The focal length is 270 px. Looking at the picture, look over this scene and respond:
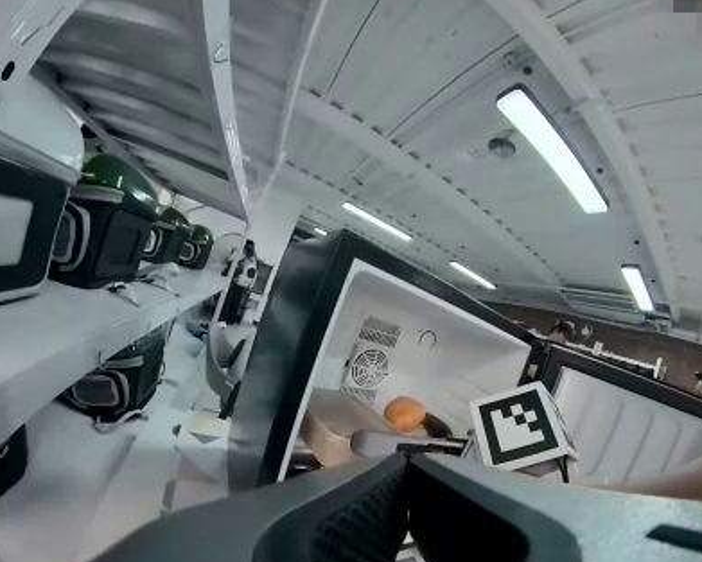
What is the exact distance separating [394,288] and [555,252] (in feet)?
12.86

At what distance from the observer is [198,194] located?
145.9 centimetres

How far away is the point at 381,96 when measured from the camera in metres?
2.16

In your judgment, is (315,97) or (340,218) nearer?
(315,97)

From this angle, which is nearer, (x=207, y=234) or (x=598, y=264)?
(x=207, y=234)

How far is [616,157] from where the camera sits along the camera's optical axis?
1195 mm

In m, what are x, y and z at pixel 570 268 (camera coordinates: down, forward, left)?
(-0.291, 3.228, -3.186)

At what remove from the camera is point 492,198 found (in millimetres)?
2821

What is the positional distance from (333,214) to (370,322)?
467.9 centimetres

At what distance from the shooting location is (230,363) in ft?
4.48

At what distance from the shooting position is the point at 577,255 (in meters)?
2.84

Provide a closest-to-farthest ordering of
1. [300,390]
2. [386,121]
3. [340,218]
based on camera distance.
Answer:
[300,390]
[386,121]
[340,218]

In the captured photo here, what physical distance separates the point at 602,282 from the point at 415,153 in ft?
10.71

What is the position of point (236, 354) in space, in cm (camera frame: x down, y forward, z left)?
(37.7, 139.7, 62.4)

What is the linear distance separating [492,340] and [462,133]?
231.1 centimetres

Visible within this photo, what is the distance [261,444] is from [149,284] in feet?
2.16

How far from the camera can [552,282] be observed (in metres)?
3.62

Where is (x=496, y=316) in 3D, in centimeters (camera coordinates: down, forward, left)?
(5.1, 36.9, -21.9)

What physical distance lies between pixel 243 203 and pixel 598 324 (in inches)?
198.04

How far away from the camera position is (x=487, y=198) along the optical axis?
2877 mm

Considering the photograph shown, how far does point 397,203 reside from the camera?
4.06 meters

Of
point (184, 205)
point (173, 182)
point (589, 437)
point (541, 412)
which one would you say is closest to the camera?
point (541, 412)

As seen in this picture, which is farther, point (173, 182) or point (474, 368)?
point (173, 182)
